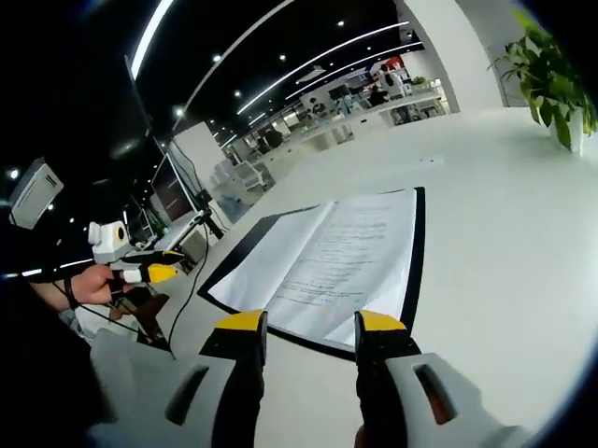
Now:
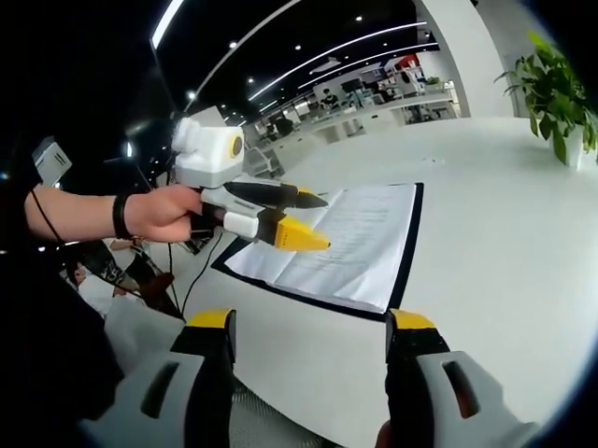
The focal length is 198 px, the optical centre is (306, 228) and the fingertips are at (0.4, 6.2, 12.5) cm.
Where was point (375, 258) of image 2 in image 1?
[375, 287]
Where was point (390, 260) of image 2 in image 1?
[394, 287]
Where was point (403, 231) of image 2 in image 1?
[407, 248]
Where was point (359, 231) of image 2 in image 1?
[354, 253]
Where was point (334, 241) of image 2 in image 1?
[325, 266]
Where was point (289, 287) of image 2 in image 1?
[275, 324]
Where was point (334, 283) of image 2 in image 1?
[327, 321]
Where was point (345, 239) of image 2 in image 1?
[338, 263]
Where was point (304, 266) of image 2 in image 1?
[291, 298]
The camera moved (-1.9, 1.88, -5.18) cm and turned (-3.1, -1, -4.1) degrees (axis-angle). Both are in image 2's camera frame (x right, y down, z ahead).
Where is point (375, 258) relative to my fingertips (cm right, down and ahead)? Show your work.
Match in image 1: (375, 287)
Lens distortion: too large to triangulate
Estimated depth ≈ 25.7 cm
Right of the camera ≈ 9.5 cm
Down from the camera ≈ 4.1 cm
From the fingertips = (right, down, depth) - fingertips = (9.5, 4.1, 25.7) - (0.4, 6.2, 12.5) = (9.1, -2.1, 13.2) cm
Would the fingertips close on that exact spot? no
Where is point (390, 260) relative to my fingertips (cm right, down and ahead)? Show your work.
Match in image 1: (394, 287)
Lens distortion: too large to triangulate
Estimated depth ≈ 24.2 cm
Right of the camera ≈ 11.1 cm
Down from the camera ≈ 4.3 cm
From the fingertips = (right, down, depth) - fingertips = (11.1, 4.3, 24.2) - (0.4, 6.2, 12.5) = (10.7, -1.9, 11.7) cm
Would the fingertips close on that exact spot? no
